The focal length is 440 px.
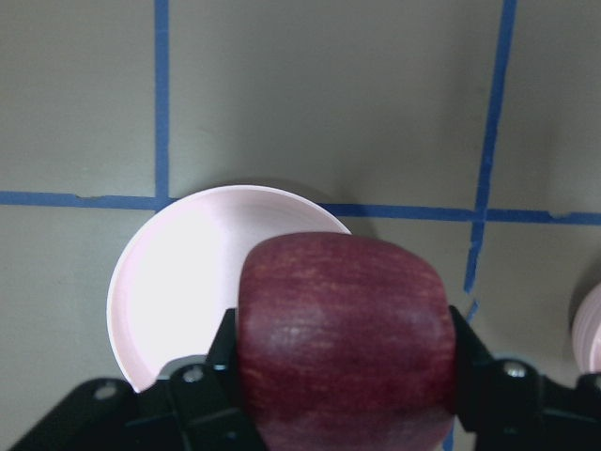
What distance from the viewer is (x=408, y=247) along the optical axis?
1.112ft

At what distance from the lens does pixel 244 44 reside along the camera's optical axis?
30.6 centimetres

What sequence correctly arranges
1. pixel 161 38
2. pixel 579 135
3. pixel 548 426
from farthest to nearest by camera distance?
pixel 579 135 → pixel 161 38 → pixel 548 426

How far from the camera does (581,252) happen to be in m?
0.345

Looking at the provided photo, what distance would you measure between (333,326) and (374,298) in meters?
0.014

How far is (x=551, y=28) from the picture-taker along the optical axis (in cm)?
31.1

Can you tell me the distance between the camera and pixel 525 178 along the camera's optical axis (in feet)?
1.088

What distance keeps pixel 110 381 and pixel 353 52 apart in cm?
27.0

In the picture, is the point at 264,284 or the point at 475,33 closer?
the point at 264,284

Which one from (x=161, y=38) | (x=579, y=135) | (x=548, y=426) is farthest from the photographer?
(x=579, y=135)

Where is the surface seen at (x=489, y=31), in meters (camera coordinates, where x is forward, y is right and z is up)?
(0.310, 0.128, 0.136)

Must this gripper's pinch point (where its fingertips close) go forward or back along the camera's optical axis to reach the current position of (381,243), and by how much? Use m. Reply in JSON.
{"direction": "back", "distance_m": 0.020}

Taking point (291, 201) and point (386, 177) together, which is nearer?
point (291, 201)

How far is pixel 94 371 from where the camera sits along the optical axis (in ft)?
1.151

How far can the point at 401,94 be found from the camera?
0.316 metres

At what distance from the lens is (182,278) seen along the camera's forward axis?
332 millimetres

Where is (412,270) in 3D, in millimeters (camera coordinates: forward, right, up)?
(131, 31, -14)

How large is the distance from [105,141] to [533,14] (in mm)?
318

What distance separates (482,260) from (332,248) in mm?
250

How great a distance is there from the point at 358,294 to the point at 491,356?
0.040m

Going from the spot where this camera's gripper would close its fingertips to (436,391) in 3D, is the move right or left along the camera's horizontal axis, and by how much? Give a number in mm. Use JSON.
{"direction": "right", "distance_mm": 23}

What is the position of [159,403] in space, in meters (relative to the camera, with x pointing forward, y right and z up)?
(0.100, -0.034, -0.041)

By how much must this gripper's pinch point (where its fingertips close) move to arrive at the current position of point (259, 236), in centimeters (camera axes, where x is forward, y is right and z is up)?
(17.0, -4.8, 2.9)

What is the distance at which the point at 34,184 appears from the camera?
32.0 cm

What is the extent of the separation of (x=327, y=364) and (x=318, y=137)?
23.1cm

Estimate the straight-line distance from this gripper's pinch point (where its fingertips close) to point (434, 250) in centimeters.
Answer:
20.1

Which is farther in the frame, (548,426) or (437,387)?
(437,387)
